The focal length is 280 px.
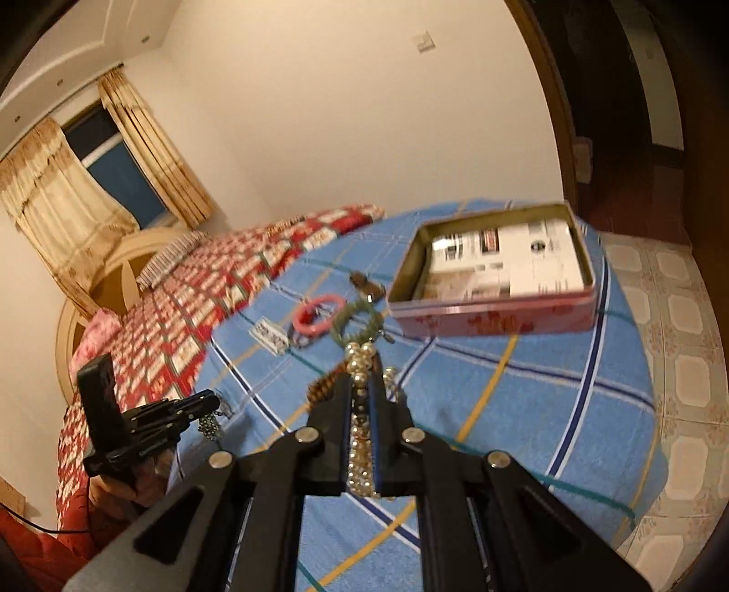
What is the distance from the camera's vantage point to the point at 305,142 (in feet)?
5.13

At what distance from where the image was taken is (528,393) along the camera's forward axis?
180 millimetres

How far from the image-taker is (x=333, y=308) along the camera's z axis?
39.4 centimetres

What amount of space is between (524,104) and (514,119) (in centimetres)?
9.4

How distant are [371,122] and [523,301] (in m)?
1.45

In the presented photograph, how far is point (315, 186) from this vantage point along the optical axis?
184.3 cm

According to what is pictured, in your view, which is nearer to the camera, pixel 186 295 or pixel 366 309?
pixel 366 309

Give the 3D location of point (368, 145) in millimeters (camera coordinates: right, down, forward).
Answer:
(71, -928, 1372)

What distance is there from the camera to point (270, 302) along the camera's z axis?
0.48 metres

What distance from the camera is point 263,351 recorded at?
0.39 meters

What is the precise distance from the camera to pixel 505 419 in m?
0.18

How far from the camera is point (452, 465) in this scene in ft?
0.21

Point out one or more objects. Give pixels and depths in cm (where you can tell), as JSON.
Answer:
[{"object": "cloth", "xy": [546, 410], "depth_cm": 16.1}, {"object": "pearl strand", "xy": [360, 360]}, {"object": "open pink tin", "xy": [492, 319], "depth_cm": 22.0}, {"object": "gold beads", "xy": [209, 425], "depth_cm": 26.1}]

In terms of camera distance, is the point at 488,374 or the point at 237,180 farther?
the point at 237,180

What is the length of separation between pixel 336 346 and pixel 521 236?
26.5cm

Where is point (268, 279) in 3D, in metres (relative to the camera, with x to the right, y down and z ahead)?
(-0.191, -0.069, 0.588)

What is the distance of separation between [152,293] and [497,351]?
2.02 meters

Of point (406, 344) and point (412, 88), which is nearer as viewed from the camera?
point (406, 344)
